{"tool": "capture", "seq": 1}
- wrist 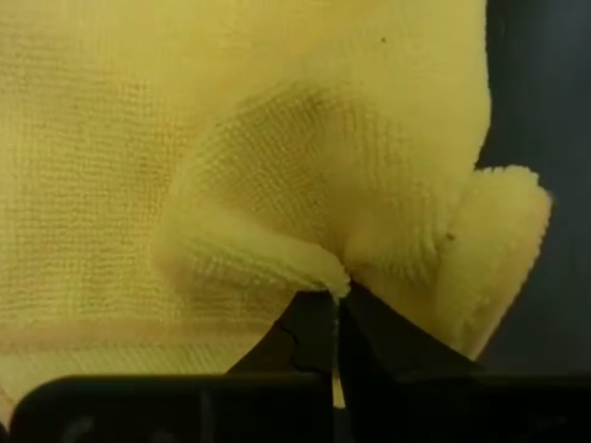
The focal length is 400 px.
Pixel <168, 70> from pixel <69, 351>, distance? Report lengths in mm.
approx. 78 millimeters
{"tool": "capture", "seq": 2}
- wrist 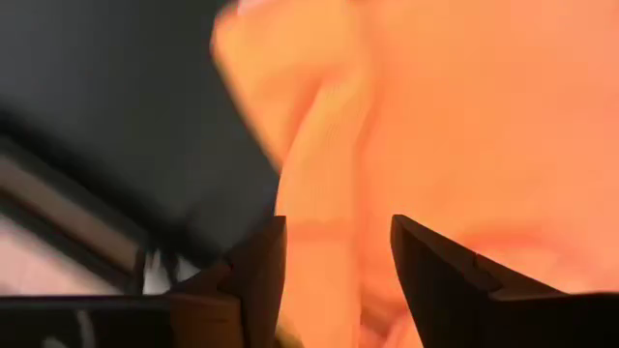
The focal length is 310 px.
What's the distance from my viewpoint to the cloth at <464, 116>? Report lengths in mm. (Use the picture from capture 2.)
approx. 159 millimeters
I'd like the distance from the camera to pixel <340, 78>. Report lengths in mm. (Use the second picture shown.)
approx. 159 millimeters
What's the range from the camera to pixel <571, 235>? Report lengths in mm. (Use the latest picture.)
approx. 164 millimeters
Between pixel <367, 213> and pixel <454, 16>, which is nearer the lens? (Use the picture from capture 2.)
pixel <454, 16>
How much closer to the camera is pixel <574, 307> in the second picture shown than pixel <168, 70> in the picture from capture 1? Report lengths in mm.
65 millimeters
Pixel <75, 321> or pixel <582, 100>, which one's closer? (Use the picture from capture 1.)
pixel <75, 321>
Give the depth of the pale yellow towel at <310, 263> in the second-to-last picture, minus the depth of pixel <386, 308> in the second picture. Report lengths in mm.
-88 millimeters
